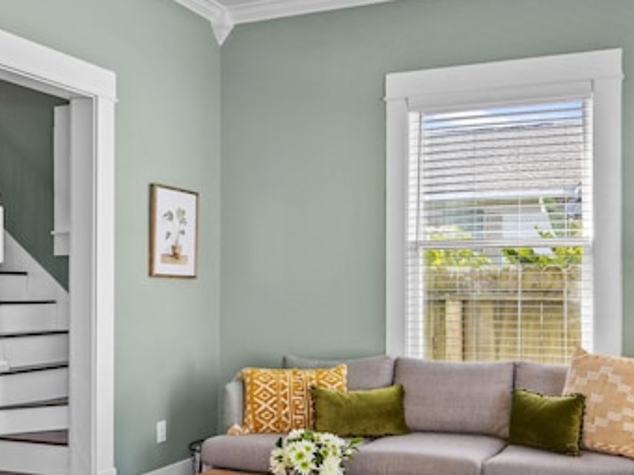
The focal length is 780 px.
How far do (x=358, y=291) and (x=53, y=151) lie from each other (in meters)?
2.12

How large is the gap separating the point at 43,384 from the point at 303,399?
149cm

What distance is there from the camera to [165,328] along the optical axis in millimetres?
4510

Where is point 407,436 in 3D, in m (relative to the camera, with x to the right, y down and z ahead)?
(0.46, 1.01, 3.86)

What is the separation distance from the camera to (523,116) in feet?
13.9

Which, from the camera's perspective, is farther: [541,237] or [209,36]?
[209,36]

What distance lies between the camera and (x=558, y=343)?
406 centimetres

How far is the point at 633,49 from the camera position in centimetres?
396

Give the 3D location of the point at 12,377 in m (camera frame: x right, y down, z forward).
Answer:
(-1.61, 0.75, 4.24)

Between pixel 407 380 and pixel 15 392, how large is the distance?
6.88 ft

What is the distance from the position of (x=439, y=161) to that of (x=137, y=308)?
1.86 meters

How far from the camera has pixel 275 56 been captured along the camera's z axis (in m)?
4.92

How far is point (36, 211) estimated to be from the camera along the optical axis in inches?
204

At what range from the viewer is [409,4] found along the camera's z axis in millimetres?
4545

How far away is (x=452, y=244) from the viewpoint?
4.34 m

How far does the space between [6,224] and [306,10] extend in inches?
94.4

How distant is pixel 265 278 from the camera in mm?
4843

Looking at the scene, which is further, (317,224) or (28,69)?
(317,224)

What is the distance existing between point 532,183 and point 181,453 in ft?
8.40

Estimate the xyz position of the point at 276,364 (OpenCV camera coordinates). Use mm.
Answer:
(-241, 778, 4766)
